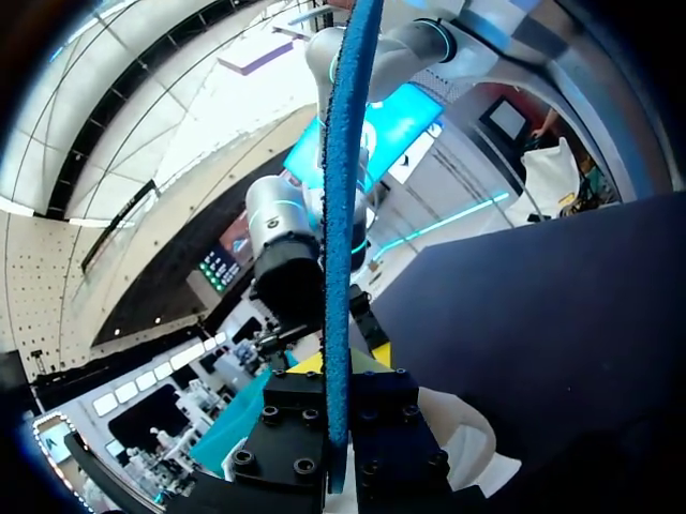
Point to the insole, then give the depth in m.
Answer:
[341,214], 0.054 m

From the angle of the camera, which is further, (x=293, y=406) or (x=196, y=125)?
(x=196, y=125)

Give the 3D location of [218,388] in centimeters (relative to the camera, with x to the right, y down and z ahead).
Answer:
(-348.0, 356.2, 500.9)

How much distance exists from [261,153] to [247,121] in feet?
3.216

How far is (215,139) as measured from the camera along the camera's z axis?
4.485 meters

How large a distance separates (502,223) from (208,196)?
20.126 feet

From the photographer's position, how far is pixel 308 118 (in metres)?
5.221

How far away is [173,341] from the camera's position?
211.98 inches

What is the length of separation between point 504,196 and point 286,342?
342.0cm

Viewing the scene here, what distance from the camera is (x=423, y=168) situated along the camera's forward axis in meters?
3.706

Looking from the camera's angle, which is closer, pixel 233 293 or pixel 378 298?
pixel 378 298

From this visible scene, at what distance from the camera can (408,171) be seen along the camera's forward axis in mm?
4043

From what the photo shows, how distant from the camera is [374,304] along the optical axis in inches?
35.51

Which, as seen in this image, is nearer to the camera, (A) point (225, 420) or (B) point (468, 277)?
(B) point (468, 277)

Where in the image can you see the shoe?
(463, 441)

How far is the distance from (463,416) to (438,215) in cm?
485.0

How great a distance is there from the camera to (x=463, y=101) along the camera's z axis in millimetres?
1267

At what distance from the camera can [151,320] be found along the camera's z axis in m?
5.511

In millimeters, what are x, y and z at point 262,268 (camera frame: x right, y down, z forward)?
(-72, 5, 199)
